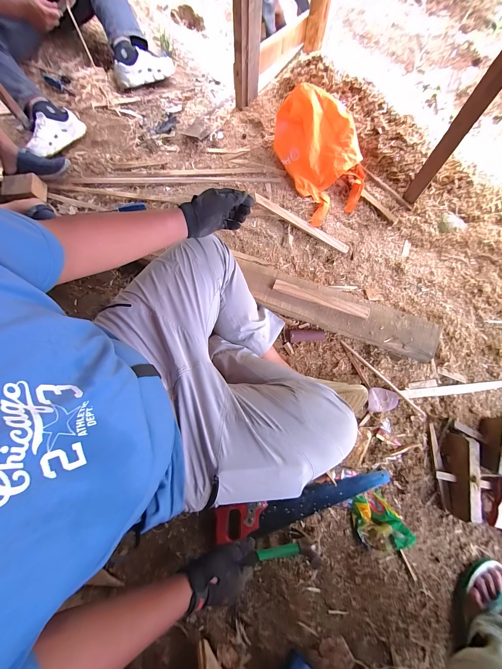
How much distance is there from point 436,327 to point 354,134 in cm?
76.3

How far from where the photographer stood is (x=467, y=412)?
660mm

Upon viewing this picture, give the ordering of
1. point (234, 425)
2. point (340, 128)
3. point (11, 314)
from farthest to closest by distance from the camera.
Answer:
1. point (340, 128)
2. point (234, 425)
3. point (11, 314)

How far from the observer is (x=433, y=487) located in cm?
61.3

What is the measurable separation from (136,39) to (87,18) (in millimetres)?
358

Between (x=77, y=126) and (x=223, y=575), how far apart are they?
1.640 meters

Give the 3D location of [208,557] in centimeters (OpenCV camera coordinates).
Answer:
(-8.0, 41.5, 43.6)

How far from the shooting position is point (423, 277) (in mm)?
825

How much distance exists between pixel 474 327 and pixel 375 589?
0.769 meters

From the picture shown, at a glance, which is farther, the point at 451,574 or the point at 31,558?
the point at 451,574

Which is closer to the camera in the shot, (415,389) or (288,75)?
(415,389)

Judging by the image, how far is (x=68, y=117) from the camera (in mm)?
1005

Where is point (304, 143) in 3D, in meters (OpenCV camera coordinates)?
(0.200, -0.718, 0.879)

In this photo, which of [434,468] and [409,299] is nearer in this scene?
[434,468]

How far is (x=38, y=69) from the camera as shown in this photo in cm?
117.3

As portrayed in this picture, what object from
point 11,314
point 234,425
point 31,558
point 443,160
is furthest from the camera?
point 443,160

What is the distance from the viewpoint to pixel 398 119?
2.811 ft

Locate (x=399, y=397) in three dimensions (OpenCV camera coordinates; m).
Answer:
(0.426, 0.181, 0.674)

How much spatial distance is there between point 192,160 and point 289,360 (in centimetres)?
94.6

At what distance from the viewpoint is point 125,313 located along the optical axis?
49.9 centimetres

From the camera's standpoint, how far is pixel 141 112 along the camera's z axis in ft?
3.670

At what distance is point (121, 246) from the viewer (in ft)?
1.439

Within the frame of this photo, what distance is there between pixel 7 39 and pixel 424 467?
225.4 cm
